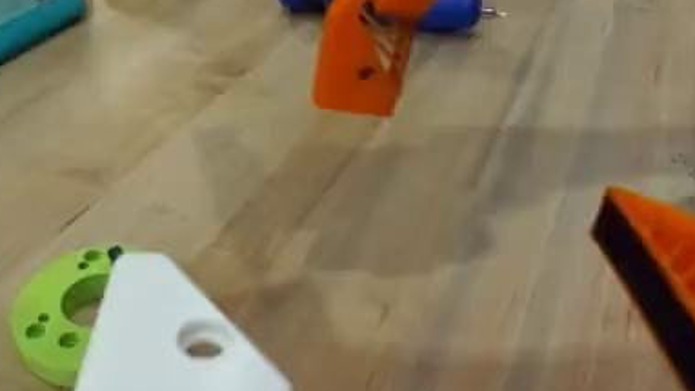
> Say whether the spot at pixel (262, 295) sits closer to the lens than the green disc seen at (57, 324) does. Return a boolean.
false
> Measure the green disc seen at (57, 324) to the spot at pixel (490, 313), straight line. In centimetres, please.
23.8 cm
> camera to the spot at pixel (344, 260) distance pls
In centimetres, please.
41.4 cm
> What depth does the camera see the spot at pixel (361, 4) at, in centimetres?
29.2 cm
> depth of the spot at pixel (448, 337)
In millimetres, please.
374 mm
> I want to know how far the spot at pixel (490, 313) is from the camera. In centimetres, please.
39.0 cm
